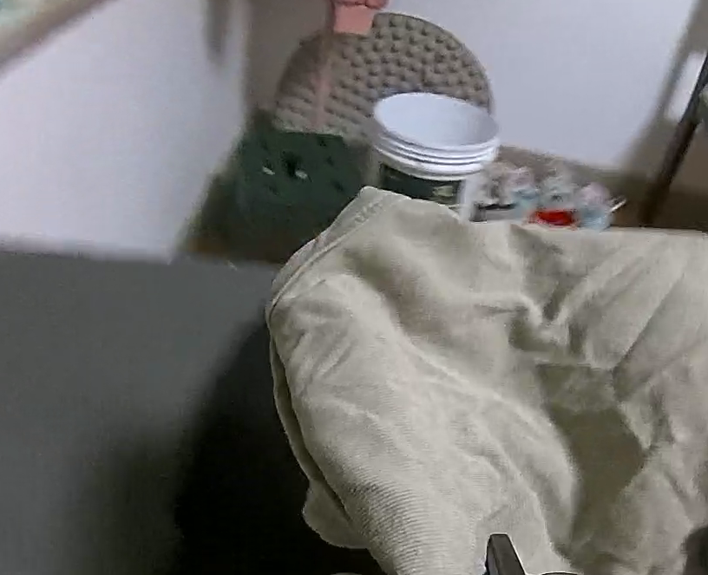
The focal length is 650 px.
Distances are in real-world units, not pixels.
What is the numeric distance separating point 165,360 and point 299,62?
1.136 metres

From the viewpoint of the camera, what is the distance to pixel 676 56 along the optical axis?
1346 mm

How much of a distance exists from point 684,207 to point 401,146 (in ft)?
2.849

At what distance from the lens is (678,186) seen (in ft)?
4.921

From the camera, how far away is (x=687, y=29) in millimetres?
1298

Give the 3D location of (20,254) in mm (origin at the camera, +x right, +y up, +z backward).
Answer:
(-268, 36, -472)

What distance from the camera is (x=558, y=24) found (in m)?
1.359

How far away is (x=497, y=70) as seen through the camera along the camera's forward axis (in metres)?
1.458

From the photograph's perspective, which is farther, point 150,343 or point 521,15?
point 521,15

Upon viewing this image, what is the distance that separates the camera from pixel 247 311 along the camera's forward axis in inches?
17.23

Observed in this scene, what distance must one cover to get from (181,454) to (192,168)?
35.34 inches

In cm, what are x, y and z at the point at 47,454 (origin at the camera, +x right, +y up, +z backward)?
(-18.0, -8.7, -33.6)

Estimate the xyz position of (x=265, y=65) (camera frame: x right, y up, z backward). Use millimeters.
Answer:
(-210, 510, -1417)

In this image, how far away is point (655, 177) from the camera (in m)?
1.492

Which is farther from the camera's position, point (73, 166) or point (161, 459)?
point (73, 166)

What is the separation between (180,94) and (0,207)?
0.545m

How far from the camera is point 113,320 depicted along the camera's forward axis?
42.2 centimetres

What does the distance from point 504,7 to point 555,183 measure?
0.432 metres

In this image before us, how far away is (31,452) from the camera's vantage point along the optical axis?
0.335 metres

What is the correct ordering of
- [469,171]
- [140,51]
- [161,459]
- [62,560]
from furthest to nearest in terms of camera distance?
[469,171]
[140,51]
[161,459]
[62,560]

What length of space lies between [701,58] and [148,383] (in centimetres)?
147.5

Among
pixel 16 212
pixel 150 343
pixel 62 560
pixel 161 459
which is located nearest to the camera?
pixel 62 560

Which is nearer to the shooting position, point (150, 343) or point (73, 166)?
point (150, 343)
